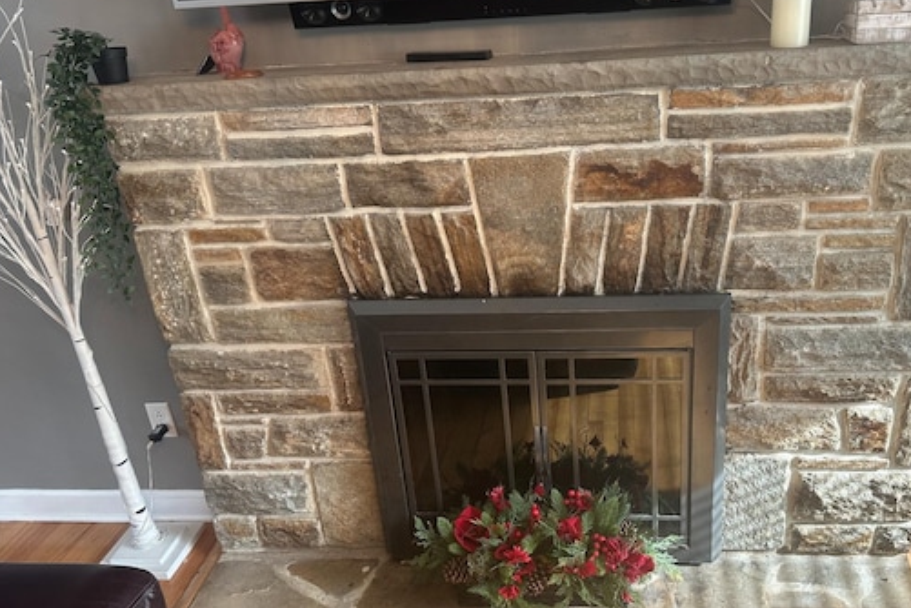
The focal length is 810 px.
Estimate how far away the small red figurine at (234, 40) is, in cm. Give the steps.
Endpoints: (220, 8), (252, 78)
Real span ≈ 17.0 cm
Span in pixels = √((252 - 220)² + (78 - 8)²) = 77 px
Distance = focal length × real span / span in pixels = 810 × 17.0 / 77 = 178.8 cm
